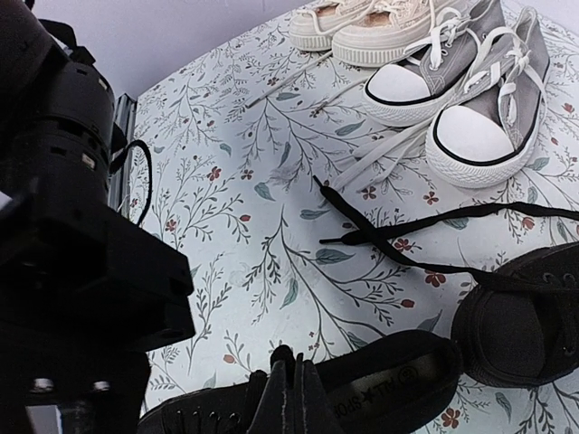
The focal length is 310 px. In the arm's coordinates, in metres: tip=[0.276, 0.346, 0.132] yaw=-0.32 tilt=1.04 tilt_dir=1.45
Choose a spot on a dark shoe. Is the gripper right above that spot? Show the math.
Dark shoe: pixel (389, 388)
Where the gripper would land: (335, 377)
Offset right in the image ≈ 0.027 m
Offset up in the image ≈ -0.010 m
Image right, in the arm's axes = (cos(yaw), sin(yaw)) = (cos(-0.32), sin(-0.32)) = (0.949, -0.315)
Image up, in the arm's axes = (-sin(yaw), cos(yaw)) = (0.315, 0.949)
Move = offset right × image right + offset up × image up = 0.027 × (0.949, -0.315) + (-0.010) × (0.315, 0.949) = (0.022, -0.018) m
New position = tip + move = (0.276, 0.346) + (0.022, -0.018) = (0.298, 0.328) m
Distance to move = √(0.022² + (-0.018)²) = 0.028 m
Lined up (within 0.02 m)? 0.028 ≥ 0.02, so no
